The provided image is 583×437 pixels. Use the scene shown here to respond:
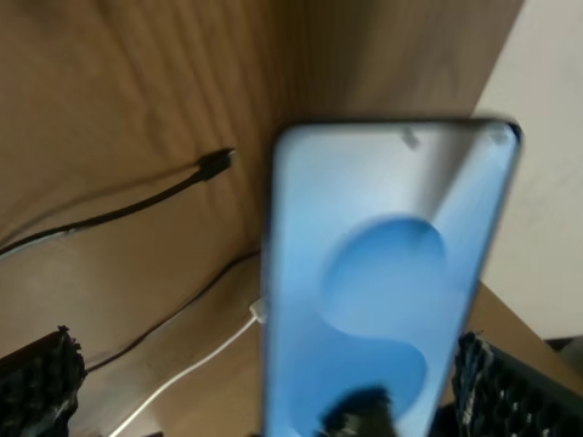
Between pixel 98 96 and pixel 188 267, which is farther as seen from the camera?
pixel 188 267

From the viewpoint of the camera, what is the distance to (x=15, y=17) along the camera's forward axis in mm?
126

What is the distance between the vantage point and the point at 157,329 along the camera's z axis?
16.33 inches

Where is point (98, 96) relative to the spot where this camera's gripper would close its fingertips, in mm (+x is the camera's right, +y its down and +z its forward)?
(-79, -87, 73)

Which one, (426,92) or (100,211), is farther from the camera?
(426,92)

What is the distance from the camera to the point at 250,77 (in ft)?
0.721

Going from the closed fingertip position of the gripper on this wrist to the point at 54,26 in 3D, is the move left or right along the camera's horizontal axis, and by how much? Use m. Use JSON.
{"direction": "left", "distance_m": 0.079}

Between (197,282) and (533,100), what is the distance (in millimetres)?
422

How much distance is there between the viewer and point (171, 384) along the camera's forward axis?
0.627m

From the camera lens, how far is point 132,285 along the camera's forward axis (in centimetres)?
31.2

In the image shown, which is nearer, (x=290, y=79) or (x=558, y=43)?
(x=290, y=79)

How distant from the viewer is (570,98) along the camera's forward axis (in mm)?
417

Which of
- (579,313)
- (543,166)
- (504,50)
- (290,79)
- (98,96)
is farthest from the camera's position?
(579,313)

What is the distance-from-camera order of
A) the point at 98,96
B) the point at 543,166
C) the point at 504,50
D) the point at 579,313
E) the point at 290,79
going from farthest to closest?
the point at 579,313 > the point at 543,166 > the point at 504,50 > the point at 290,79 > the point at 98,96

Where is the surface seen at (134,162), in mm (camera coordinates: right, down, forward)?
(-86, -31, 211)

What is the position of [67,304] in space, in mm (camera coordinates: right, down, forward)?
(-160, 61, 272)

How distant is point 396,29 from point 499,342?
0.819 m

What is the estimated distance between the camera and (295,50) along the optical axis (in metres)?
0.226

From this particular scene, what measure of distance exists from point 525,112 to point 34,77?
50.9 cm

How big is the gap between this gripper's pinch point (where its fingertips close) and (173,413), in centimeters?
87.0

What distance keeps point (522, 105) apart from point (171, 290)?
1.469 ft

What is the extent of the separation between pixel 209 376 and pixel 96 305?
54.4 centimetres

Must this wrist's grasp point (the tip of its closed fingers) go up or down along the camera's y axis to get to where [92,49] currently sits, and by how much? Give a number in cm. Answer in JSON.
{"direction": "up", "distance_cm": 10.1}

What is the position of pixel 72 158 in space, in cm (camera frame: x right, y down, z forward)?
(-10.5, -2.9, 18.3)

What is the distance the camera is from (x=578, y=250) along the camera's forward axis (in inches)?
22.67

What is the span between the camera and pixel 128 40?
0.157 m

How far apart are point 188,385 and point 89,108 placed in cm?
67.1
